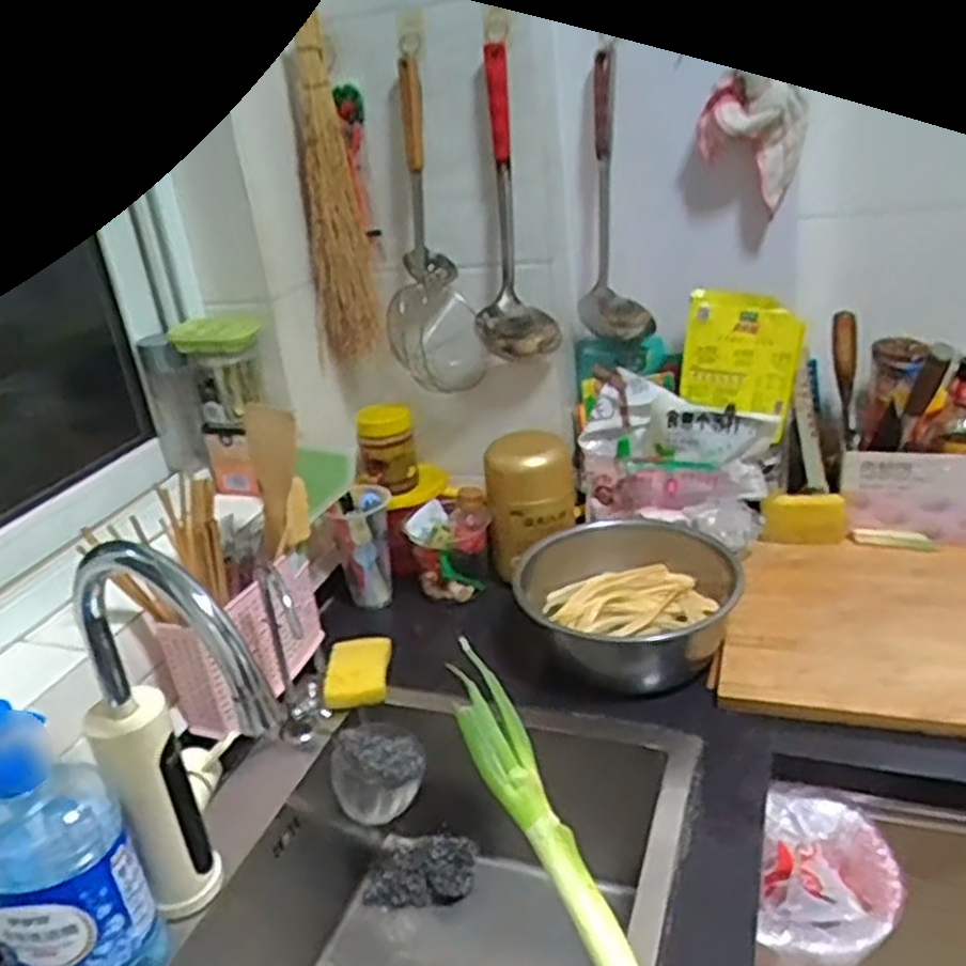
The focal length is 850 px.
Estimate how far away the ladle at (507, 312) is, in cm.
104.3
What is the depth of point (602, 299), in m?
1.045
